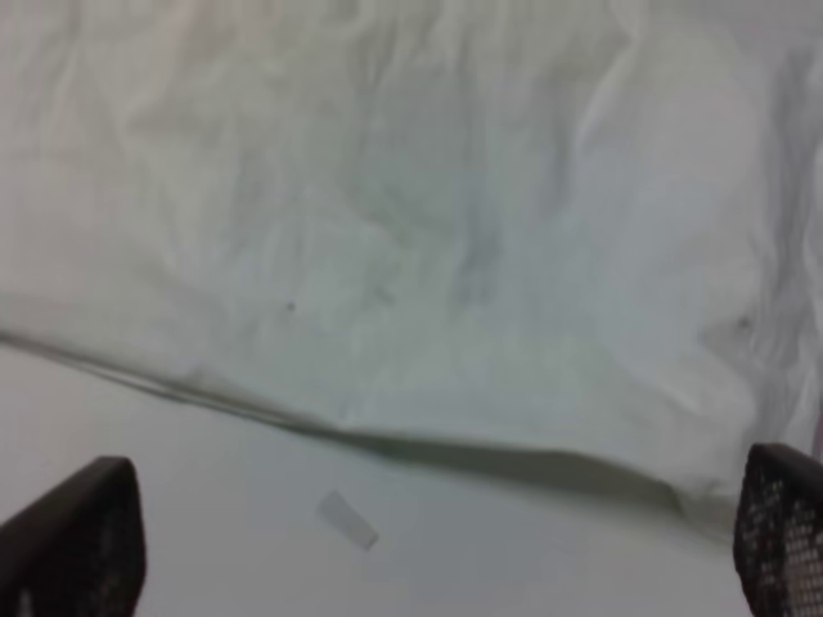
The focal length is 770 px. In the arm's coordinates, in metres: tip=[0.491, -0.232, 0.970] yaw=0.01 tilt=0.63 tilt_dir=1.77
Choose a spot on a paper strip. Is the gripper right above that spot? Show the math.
Paper strip: at (347, 519)
Spot straight below the gripper: (495, 499)
Error right in the picture ≈ -0.067 m
Error up in the picture ≈ -0.008 m
Picture right, in the arm's axes = (cos(yaw), sin(yaw)) = (cos(0.01), sin(0.01)) = (1.000, 0.010)
Picture up, in the arm's axes = (-sin(yaw), cos(yaw)) = (-0.010, 1.000)
Move = error right × picture right + error up × picture up = -0.067 × (1.000, 0.010) + (-0.008) × (-0.010, 1.000) = (-0.067, -0.009) m
Target = tip + move = (0.491, -0.232) + (-0.067, -0.009) = (0.424, -0.241) m
Length of the move = √((-0.067)² + (-0.009)²) = 0.068 m
Lined up (within 0.02 m)? 0.068 ≥ 0.02, so no
